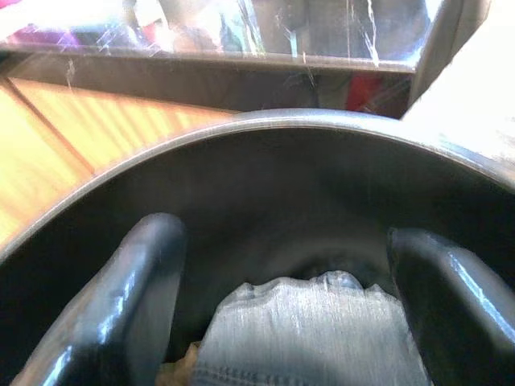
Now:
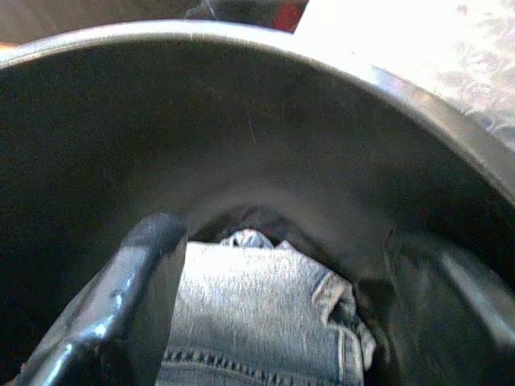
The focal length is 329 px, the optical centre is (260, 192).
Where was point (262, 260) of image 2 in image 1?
[353, 298]
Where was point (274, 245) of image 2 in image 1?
[364, 287]
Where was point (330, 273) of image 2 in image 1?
hidden
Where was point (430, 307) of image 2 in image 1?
on the gripper
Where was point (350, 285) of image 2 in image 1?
hidden
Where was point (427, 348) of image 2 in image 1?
on the gripper
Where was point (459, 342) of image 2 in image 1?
on the gripper
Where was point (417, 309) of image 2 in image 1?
on the gripper
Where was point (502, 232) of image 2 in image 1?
on the gripper
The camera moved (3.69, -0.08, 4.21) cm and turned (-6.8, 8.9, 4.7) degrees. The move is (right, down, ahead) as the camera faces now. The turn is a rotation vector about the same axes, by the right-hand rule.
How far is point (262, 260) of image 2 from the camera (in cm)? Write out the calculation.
Match in image 1: (353, 298)
Lens distortion: small
Corrected for the turn = (353, 298) rotated by (6.8, -8.9, -4.7) degrees = (304, 248)
Disparity in x = 304 − 262 = 42 px
Pixels from centre = 304 − 260 = 44 px
Depth = (focal length × move right − pixels from centre × move ahead) ÷ disparity = (329 × 3.69 − 44 × 4.21) ÷ 42 = (1214.01 − 185.24) ÷ 42 = 1028.77 ÷ 42 = 24.5 cm
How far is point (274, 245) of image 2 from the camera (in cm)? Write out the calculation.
Match in image 1: (364, 287)
Lens distortion: small
Corrected for the turn = (364, 287) rotated by (6.8, -8.9, -4.7) degrees = (314, 237)
Disparity in x = 314 − 274 = 40 px
Pixels from centre = 314 − 260 = 54 px
Depth = (focal length × move right − pixels from centre × move ahead) ÷ disparity = (329 × 3.69 − 54 × 4.21) ÷ 40 = (1214.01 − 227.34) ÷ 40 = 986.67 ÷ 40 = 24.7 cm
